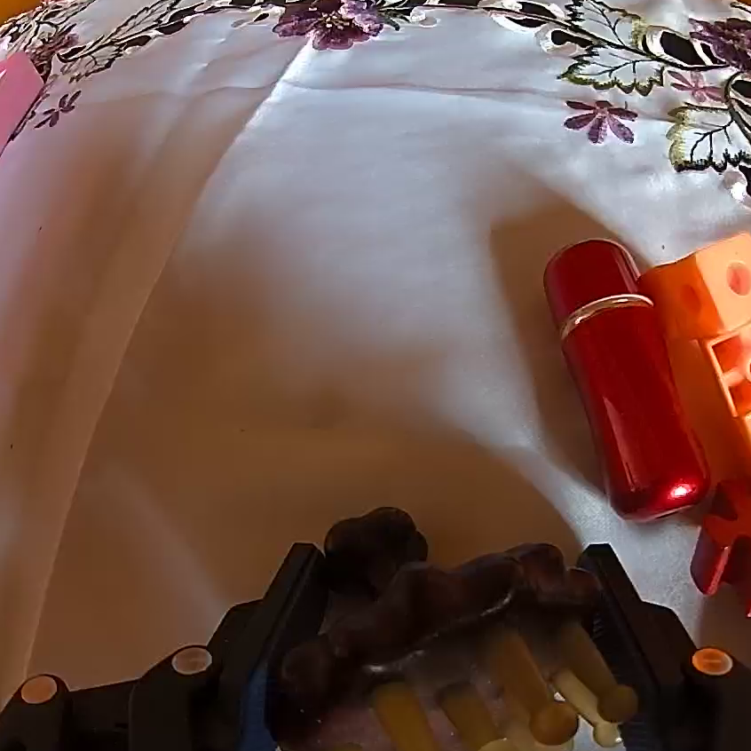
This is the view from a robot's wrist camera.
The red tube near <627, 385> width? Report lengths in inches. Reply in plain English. The red tube near <627, 385> is roughly 0.9 in across.
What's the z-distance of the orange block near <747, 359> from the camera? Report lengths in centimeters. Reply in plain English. From where the picture was taken, the orange block near <747, 359> is about 11.5 cm away.
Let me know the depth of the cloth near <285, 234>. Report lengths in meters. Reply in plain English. From where the picture was taken, the cloth near <285, 234> is about 0.162 m away.
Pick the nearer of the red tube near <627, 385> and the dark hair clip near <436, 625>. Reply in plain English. For the red tube near <627, 385> versus the dark hair clip near <436, 625>, closer to the camera is the dark hair clip.
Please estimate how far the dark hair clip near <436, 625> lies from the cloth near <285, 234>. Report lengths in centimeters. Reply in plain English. From the dark hair clip near <436, 625> to the cloth near <285, 234> it is 12.9 cm.
